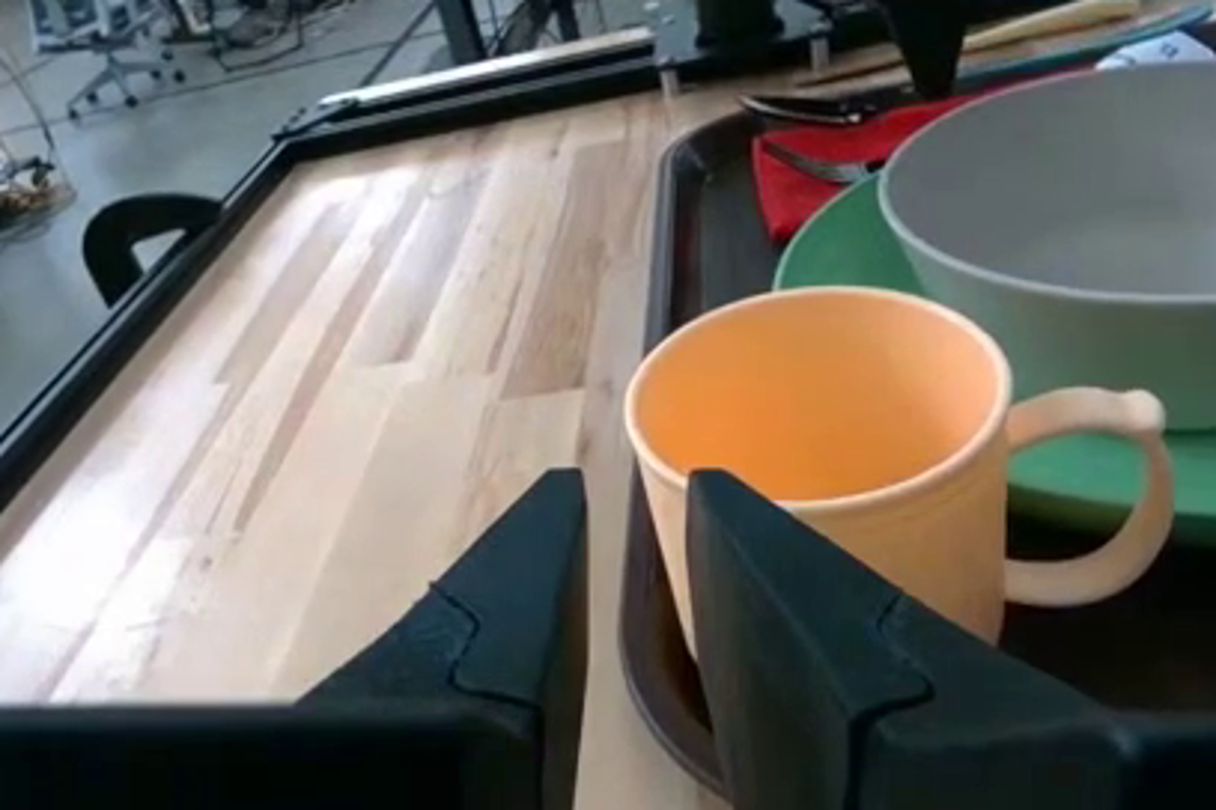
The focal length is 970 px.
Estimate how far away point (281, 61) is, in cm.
476.5
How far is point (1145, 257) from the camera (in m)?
0.36
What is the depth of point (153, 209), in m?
0.64
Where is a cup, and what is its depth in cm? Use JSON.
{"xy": [830, 391], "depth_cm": 25.4}
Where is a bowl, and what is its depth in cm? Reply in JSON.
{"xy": [1199, 227], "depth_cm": 35.6}
